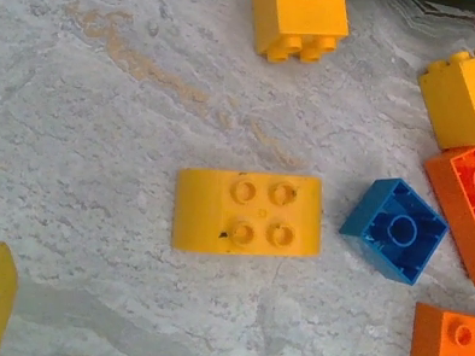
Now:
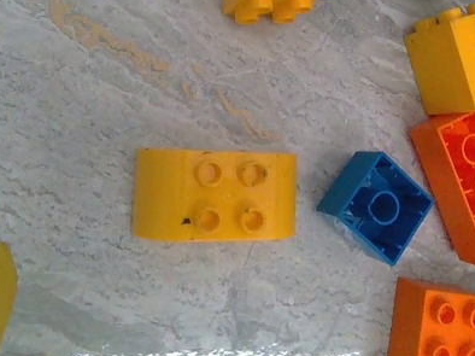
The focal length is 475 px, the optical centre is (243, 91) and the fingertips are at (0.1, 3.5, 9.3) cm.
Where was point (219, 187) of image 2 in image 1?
[253, 205]
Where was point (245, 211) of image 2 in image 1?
[276, 228]
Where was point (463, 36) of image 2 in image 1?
[471, 76]
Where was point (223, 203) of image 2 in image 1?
[257, 219]
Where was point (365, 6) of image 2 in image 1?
[382, 50]
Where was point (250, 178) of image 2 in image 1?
[280, 197]
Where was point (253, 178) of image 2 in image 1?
[284, 197]
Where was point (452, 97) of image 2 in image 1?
[463, 131]
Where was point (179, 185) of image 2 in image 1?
[216, 201]
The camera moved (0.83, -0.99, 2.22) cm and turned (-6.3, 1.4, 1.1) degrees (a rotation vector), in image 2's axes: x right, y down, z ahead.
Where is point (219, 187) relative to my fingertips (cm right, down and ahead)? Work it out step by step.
In image 1: (253, 205)
Lens distortion: small
Corrected for the turn = (253, 205) rotated by (6.3, -1.4, -1.1) degrees = (243, 151)
Parallax in y = 151 - 187 = -36 px
Pixels from centre = 151 - 91 = 60 px
Depth = (focal length * move down - pixels from centre * move ahead) / parallax = (475 * (-0.99) - 60 * 2.22) / (-36) = (-470.25 - 133.2) / (-36) = -603.45 / (-36) = 16.8 cm
Right of the camera = (x - centre x) * depth / focal length = (219 - 243) * 16.8 / 475 = -0.8 cm
Down from the camera = (y - centre y) * depth / focal length = (187 - 91) * 16.8 / 475 = 3.4 cm
From the fingertips = (right, down, depth) - fingertips = (-0.8, 3.4, 16.8) - (0.1, 3.5, 9.3) = (-0.9, -0.1, 7.5) cm
Between the fingers? no
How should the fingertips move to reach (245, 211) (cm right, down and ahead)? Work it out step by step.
In image 1: (276, 228)
Lens distortion: small
Corrected for the turn = (276, 228) rotated by (6.3, -1.4, -1.1) degrees = (266, 172)
Parallax in y = 172 - 211 = -39 px
Pixels from centre = 172 - 91 = 81 px
Depth = (focal length * move down - pixels from centre * move ahead) / parallax = (475 * (-0.99) - 81 * 2.22) / (-39) = (-470.25 - 179.82) / (-39) = -650.07 / (-39) = 16.7 cm
Right of the camera = (x - centre x) * depth / focal length = (245 - 243) * 16.7 / 475 = 0.1 cm
Down from the camera = (y - centre y) * depth / focal length = (211 - 91) * 16.7 / 475 = 4.2 cm
From the fingertips = (right, down, depth) - fingertips = (0.1, 4.2, 16.7) - (0.1, 3.5, 9.3) = (0.0, 0.7, 7.4) cm
Between the fingers? no
